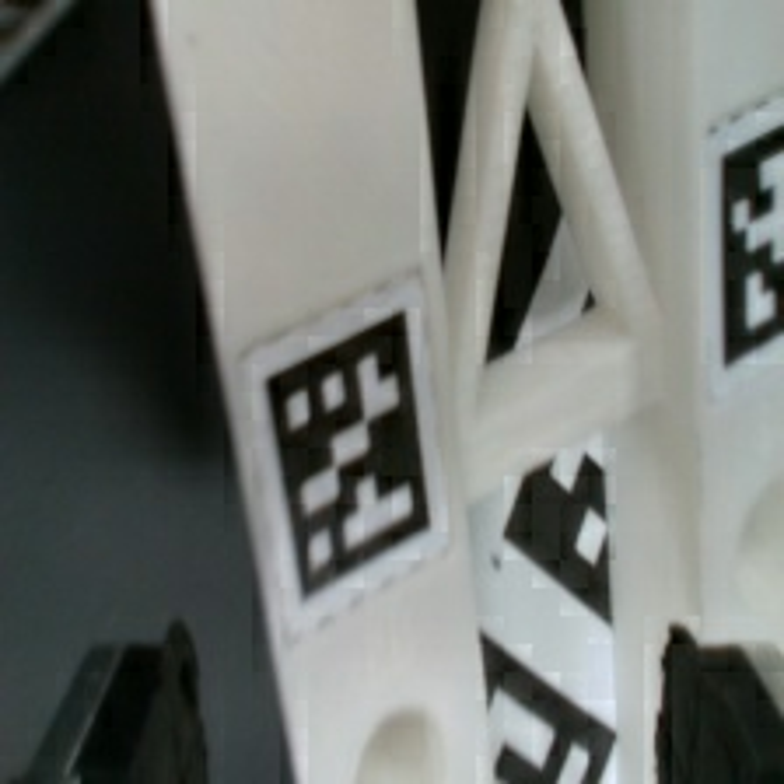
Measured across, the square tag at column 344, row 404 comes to 25 millimeters.
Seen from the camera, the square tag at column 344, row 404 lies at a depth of 76 millimeters.
